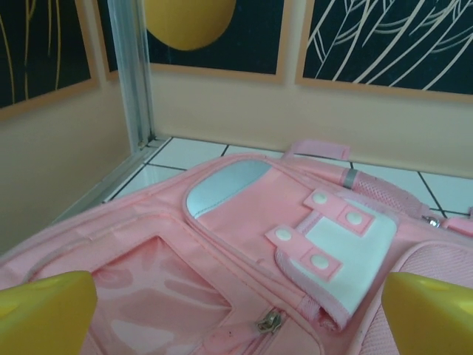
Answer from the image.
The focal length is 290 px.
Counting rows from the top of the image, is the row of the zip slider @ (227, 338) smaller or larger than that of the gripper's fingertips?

The row number is larger for the zip slider @ (227, 338).

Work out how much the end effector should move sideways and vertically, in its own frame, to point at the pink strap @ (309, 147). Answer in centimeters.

The gripper should go 12.0 cm right and 9.8 cm down.

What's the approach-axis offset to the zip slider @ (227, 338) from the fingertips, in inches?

About 1.6 in along the axis.

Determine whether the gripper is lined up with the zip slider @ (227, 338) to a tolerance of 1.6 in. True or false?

False

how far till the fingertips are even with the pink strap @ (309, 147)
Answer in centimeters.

Estimated 39.4 cm.

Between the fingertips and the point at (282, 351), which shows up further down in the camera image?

The point at (282, 351) is further down in the camera image.

